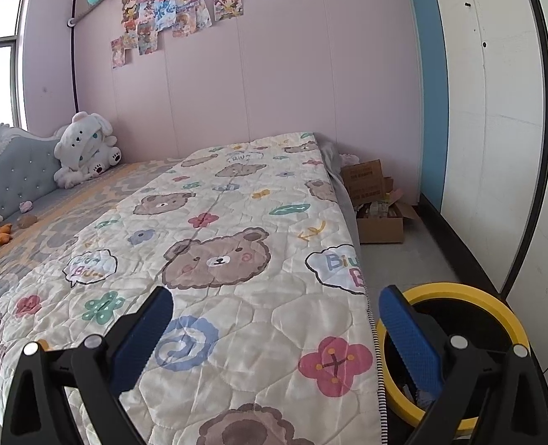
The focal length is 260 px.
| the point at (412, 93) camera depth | 136.7 cm |
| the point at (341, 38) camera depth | 129.8 cm |
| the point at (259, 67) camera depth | 149.0 cm |
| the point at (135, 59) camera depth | 155.8 cm |
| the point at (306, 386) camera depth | 24.1 cm |
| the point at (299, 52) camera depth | 139.8 cm |
